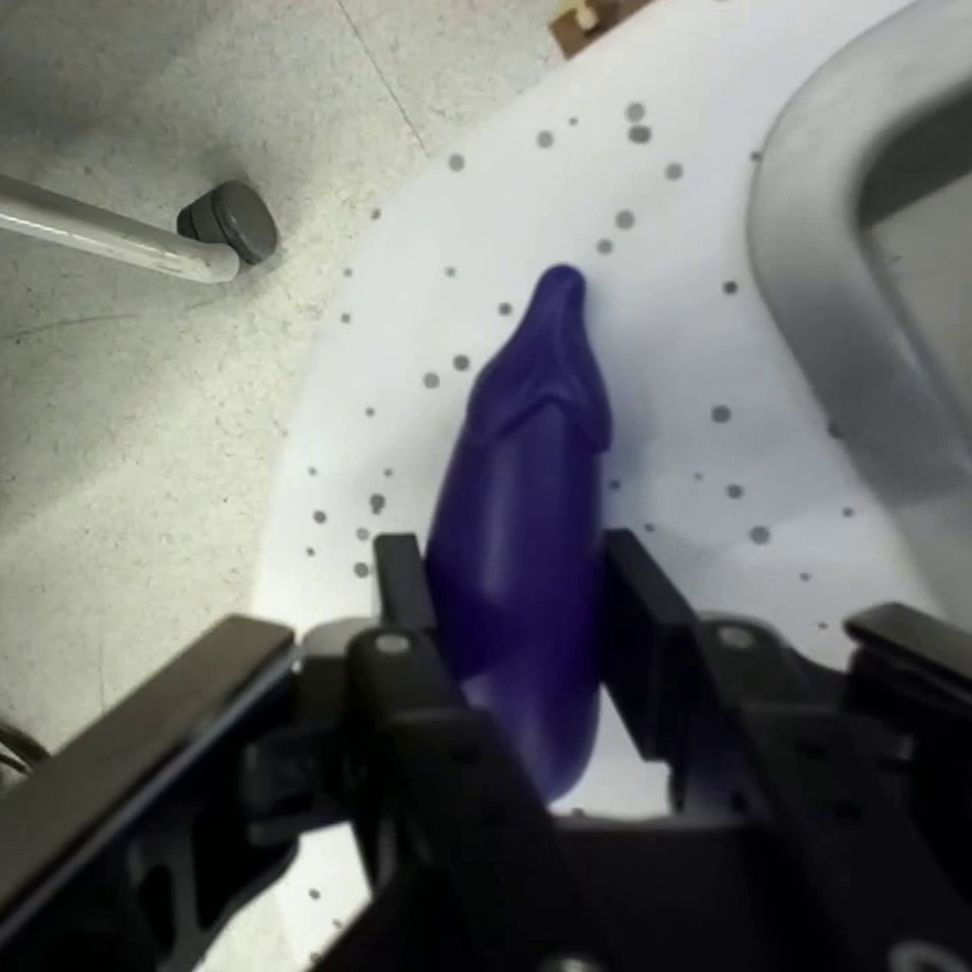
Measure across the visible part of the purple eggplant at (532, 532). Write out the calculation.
True span ~ 2.7 cm
Edge pixels: (429, 534), (602, 532)
Span in the image = sqrt((602 - 429)**2 + (534 - 532)**2) = 173 px
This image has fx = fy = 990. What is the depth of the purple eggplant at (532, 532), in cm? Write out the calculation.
Depth = focal length * true span / span in the image = 990 * 2.7 / 173 = 15.5 cm
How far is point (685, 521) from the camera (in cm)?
17.2
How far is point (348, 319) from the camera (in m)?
0.181
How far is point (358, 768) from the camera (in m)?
0.121
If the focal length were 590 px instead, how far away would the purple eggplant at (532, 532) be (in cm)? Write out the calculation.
Depth = focal length * true span / span in the image = 590 * 2.7 / 173 = 9.2 cm
